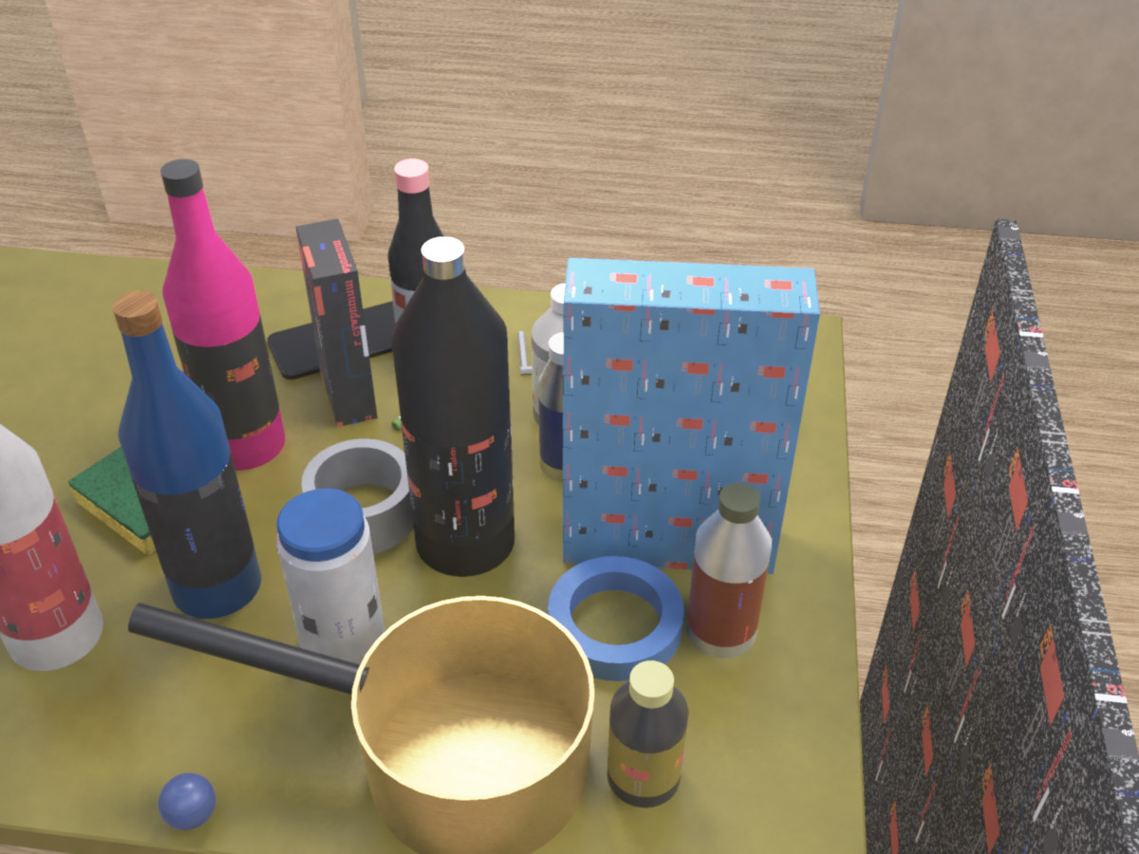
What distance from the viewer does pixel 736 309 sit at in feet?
2.93

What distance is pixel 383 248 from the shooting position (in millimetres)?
2794

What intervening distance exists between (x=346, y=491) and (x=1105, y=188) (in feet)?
7.15

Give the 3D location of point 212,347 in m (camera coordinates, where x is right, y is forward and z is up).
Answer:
(-0.305, 1.071, 0.068)

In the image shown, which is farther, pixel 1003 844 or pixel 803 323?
pixel 1003 844

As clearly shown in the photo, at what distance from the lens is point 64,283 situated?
4.537 ft

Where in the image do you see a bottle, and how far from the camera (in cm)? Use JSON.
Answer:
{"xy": [183, 472], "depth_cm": 93.2}

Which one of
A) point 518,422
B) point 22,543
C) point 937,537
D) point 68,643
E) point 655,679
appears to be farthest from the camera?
point 937,537

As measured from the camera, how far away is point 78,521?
3.693 feet

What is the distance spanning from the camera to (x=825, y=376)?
1.28m

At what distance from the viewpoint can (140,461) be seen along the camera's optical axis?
92.4cm

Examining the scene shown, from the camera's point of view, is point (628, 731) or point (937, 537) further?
point (937, 537)

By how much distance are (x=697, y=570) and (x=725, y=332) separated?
0.631 ft

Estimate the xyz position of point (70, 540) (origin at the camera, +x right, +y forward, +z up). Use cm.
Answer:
(-38.7, 97.4, -8.8)

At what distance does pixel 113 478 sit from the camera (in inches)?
44.39

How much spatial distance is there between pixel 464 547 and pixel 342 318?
0.798 ft

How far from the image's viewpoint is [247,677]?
1004 mm

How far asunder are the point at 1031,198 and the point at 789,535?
1.96 metres

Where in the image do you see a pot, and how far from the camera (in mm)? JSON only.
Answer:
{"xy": [446, 716], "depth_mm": 973}
